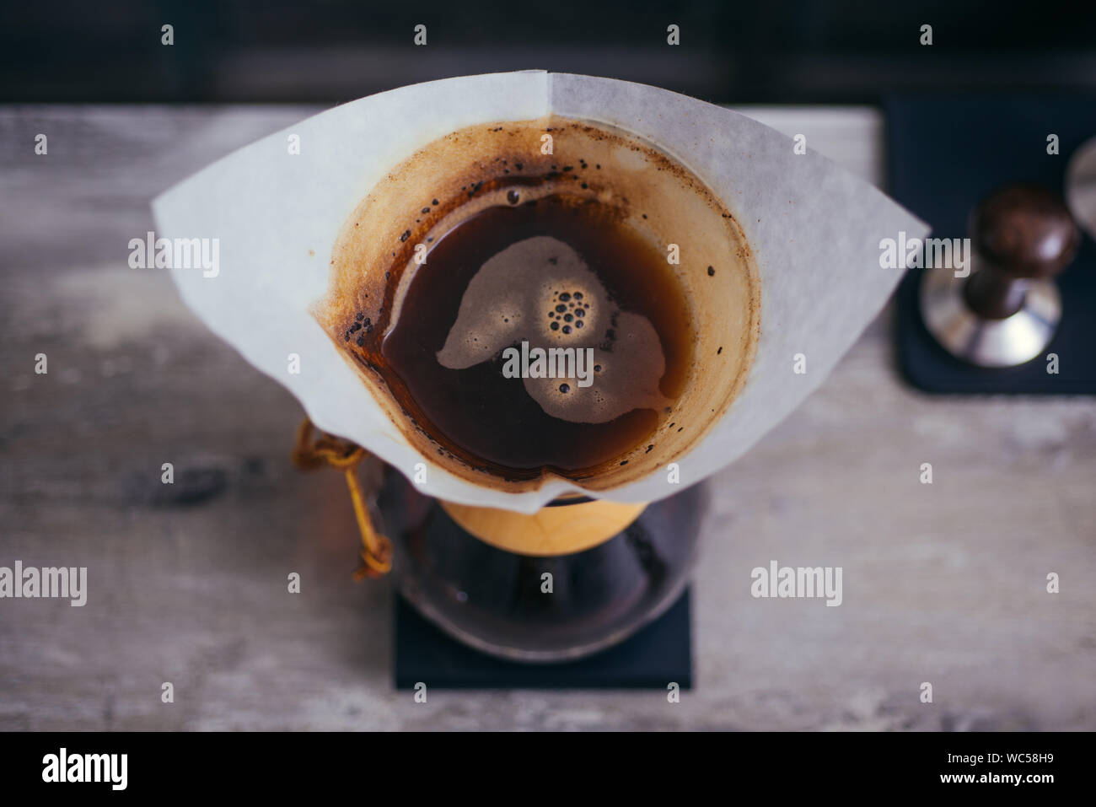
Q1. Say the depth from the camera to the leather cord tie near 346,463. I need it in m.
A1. 0.399 m

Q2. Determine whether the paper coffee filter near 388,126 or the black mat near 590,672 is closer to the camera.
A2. The paper coffee filter

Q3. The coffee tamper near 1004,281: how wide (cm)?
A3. 6.0 cm

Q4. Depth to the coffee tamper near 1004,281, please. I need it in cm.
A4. 50.7 cm

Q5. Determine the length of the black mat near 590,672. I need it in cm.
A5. 12.2 cm

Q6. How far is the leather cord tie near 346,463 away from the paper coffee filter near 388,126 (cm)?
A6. 10.9 cm

